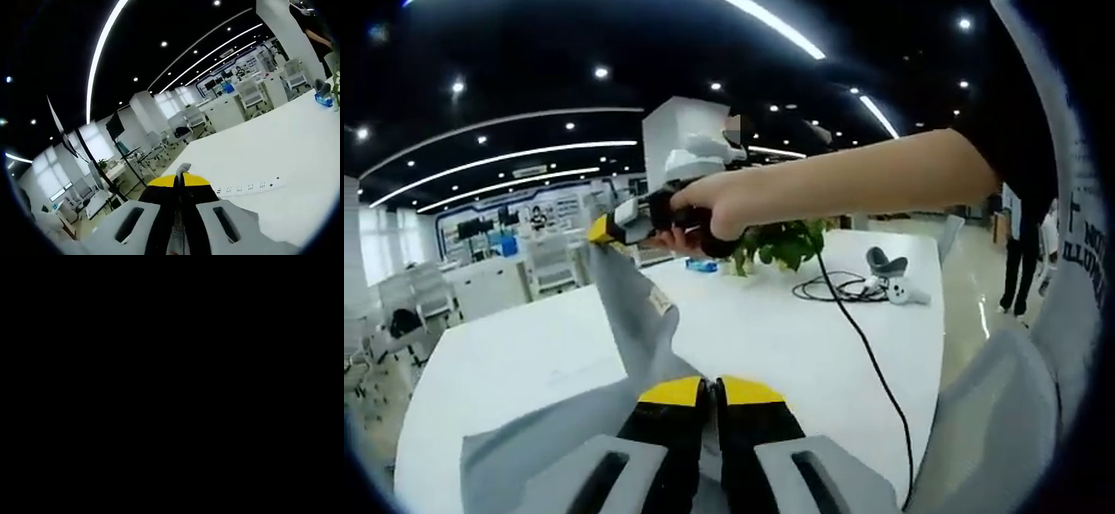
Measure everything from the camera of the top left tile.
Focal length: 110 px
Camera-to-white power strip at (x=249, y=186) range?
Looks like 0.9ft.

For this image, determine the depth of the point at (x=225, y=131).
The point at (x=225, y=131) sits about 2.8ft away.

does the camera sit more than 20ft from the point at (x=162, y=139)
No

